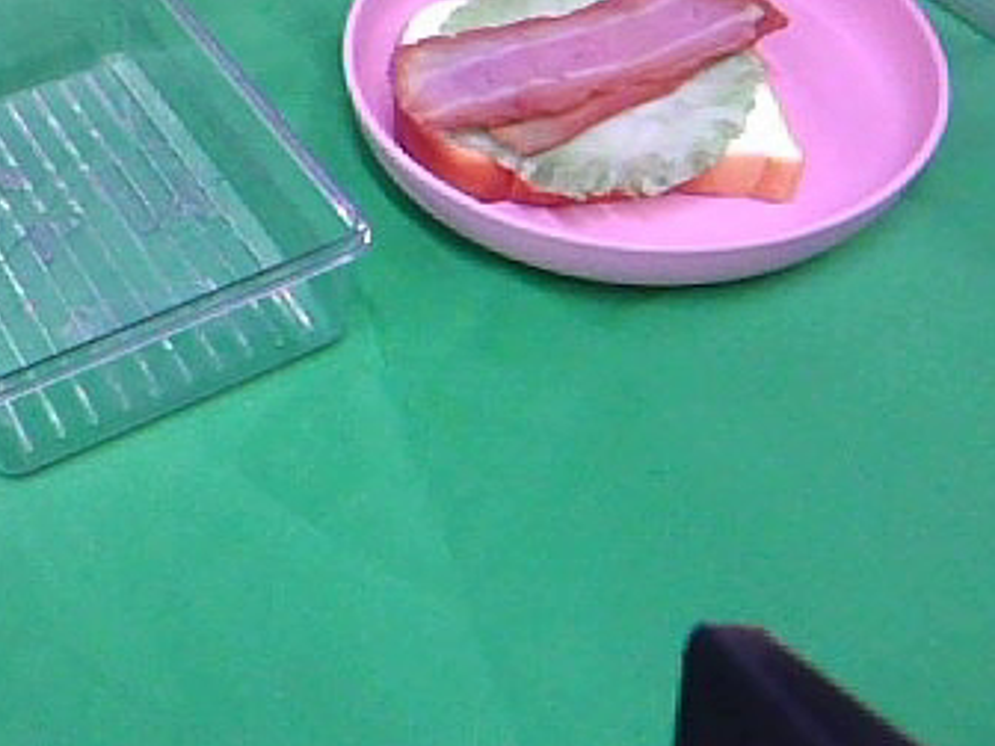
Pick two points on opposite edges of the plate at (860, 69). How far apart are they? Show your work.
Real size ≈ 20.7 cm
Opposite edges: (347, 81), (946, 81)
Size in the image = 946 - 347 = 599 px
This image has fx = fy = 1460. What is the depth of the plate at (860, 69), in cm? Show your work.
Distance = focal length × real size / size in the image = 1460 × 20.7 / 599 = 50.5 cm
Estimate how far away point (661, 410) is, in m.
0.455
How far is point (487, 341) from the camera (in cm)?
47.5
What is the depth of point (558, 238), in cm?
46.3
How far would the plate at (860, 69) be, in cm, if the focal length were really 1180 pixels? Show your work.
Distance = focal length × real size / size in the image = 1180 × 20.7 / 599 = 40.8 cm
